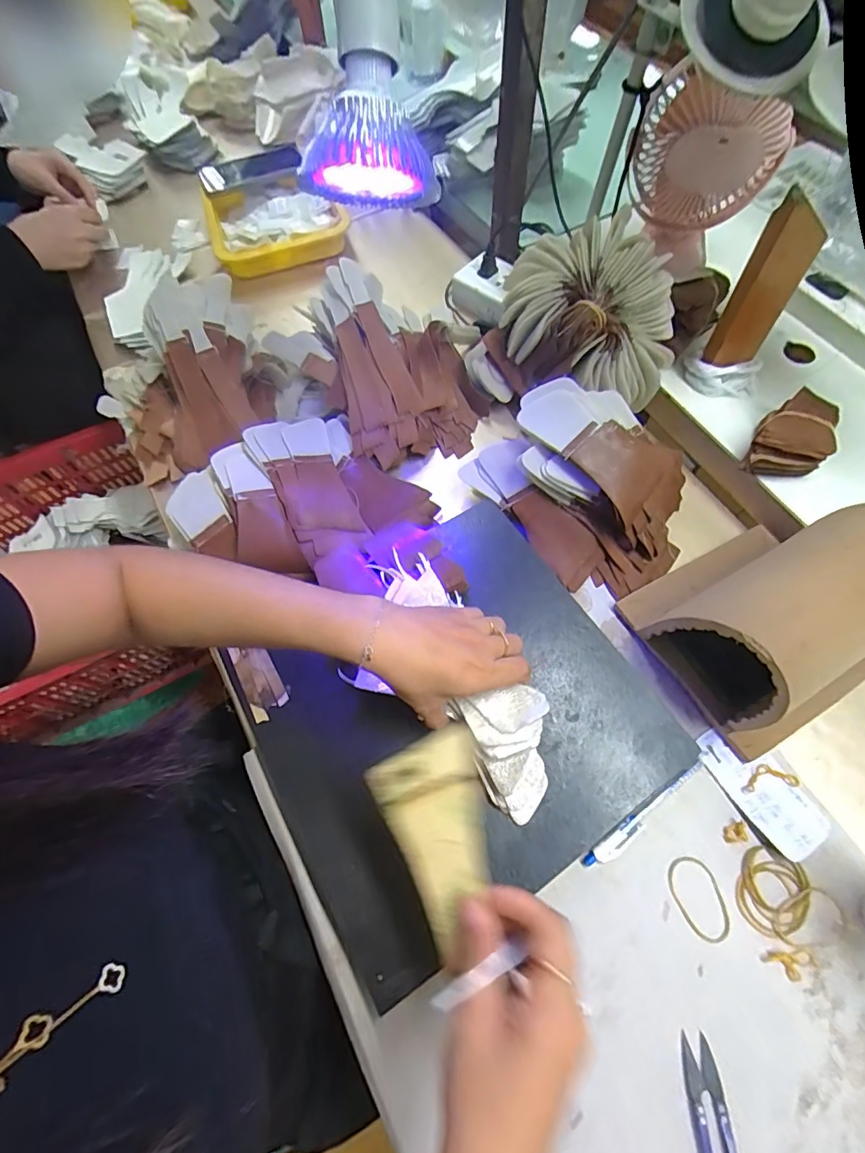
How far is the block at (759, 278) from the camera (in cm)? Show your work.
Edges: (810, 203), (717, 367)
True span ≈ 17.7 cm
Span in the image = √((810 - 717)² + (367 - 203)²) = 189 px
Focal length ≈ 490 px
Distance = focal length · true span / span in the image = 490 · 17.7 / 189 = 45.9 cm
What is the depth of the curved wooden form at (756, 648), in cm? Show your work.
Edges: (637, 637), (864, 507)
True span ≈ 21.4 cm
Span in the image = √((864 - 637)² + (637 - 507)²) = 262 px
Distance = focal length · true span / span in the image = 490 · 21.4 / 262 = 40.0 cm
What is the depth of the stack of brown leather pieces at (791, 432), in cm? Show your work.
Edges: (748, 448), (837, 448)
True span ≈ 9.0 cm
Span in the image = 837 - 748 = 89 px
Distance = focal length · true span / span in the image = 490 · 9.0 / 89 = 49.6 cm
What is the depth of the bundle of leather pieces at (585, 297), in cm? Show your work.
Edges: (626, 208), (628, 405)
True span ≈ 20.8 cm
Span in the image = √((628 - 626)² + (405 - 208)²) = 197 px
Distance = focal length · true span / span in the image = 490 · 20.8 / 197 = 51.7 cm
